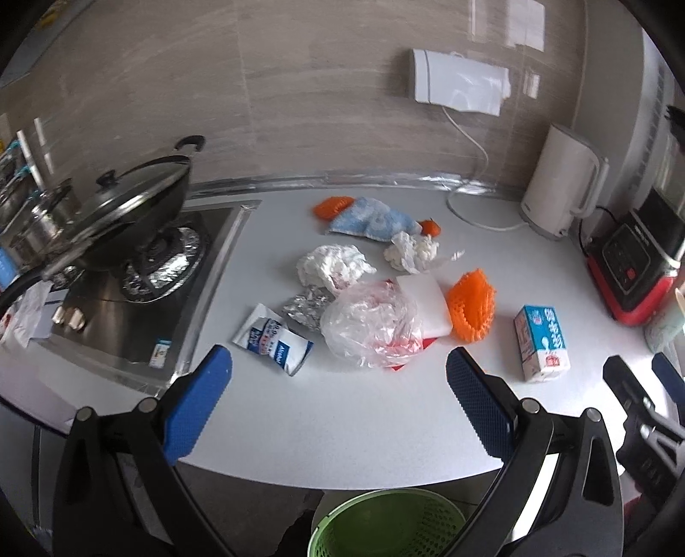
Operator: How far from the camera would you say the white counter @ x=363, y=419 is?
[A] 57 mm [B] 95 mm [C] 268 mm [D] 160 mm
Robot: [C] 268 mm
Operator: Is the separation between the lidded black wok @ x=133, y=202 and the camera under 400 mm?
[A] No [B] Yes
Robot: [B] Yes
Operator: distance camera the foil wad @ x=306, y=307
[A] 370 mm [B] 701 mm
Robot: [A] 370 mm
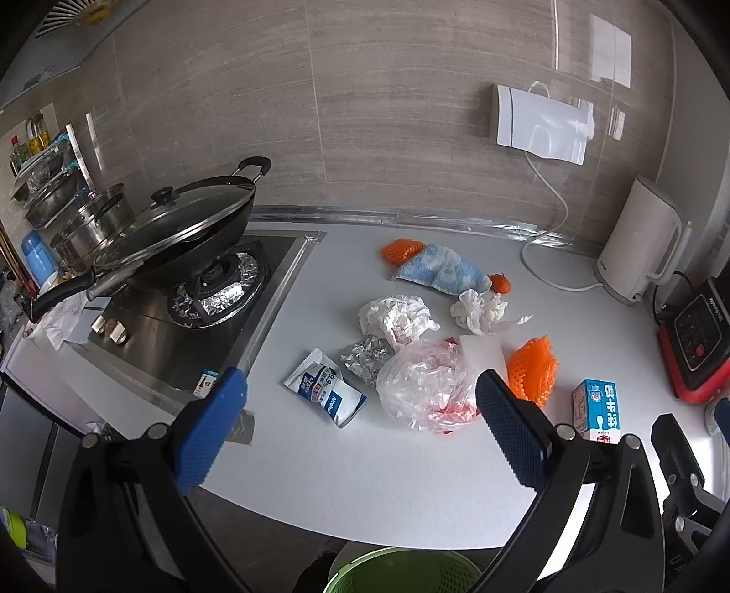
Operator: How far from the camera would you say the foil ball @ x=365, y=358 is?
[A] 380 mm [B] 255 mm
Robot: [A] 380 mm
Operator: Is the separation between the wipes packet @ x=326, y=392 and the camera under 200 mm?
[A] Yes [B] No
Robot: [B] No
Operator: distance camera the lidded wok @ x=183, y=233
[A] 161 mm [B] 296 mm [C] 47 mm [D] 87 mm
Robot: [B] 296 mm
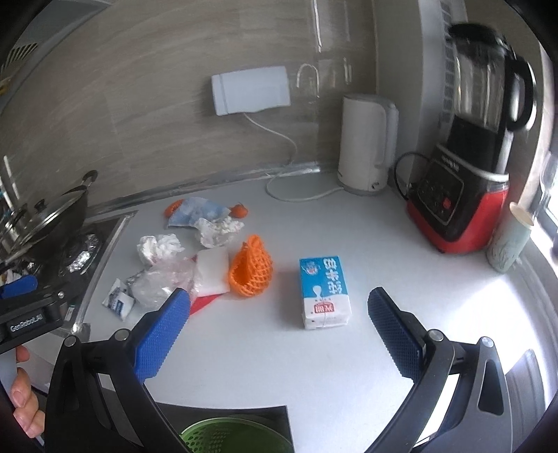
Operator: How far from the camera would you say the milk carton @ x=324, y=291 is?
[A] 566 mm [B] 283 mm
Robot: [B] 283 mm
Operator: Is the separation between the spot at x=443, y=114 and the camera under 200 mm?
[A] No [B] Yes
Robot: [A] No
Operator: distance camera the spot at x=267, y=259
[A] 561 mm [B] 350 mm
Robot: [B] 350 mm
